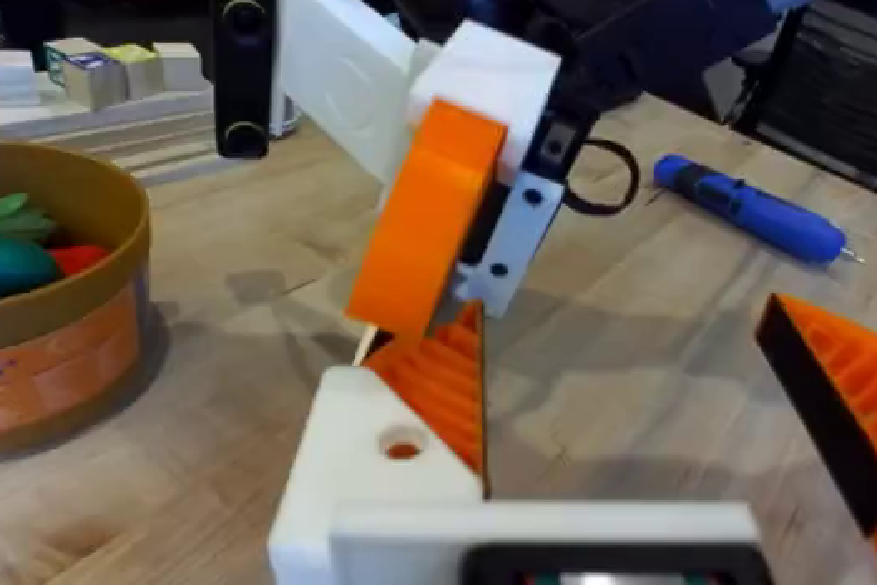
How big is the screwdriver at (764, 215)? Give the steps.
True size ~ 23.9 cm
Edges: (657, 161), (858, 262)
Size in pixels = sqrt((858 - 657)**2 + (262 - 161)**2) = 225 px
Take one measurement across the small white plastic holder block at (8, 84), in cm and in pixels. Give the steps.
True size ~ 3.8 cm
Edges: (7, 50), (10, 105)
Size in pixels = sqrt((10 - 7)**2 + (105 - 50)**2) = 55 px
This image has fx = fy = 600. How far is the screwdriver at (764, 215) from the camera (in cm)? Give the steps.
Depth = focal length * true size / size in pixels = 600 * 23.9 / 225 = 63.7 cm
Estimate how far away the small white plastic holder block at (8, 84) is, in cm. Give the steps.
Depth = focal length * true size / size in pixels = 600 * 3.8 / 55 = 41.5 cm
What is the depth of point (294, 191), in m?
0.52
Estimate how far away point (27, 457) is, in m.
0.29
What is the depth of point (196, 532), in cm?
27.6
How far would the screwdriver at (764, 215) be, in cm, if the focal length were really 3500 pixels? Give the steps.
Depth = focal length * true size / size in pixels = 3500 * 23.9 / 225 = 371.8 cm
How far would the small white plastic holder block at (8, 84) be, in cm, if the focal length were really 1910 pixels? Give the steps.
Depth = focal length * true size / size in pixels = 1910 * 3.8 / 55 = 132.0 cm
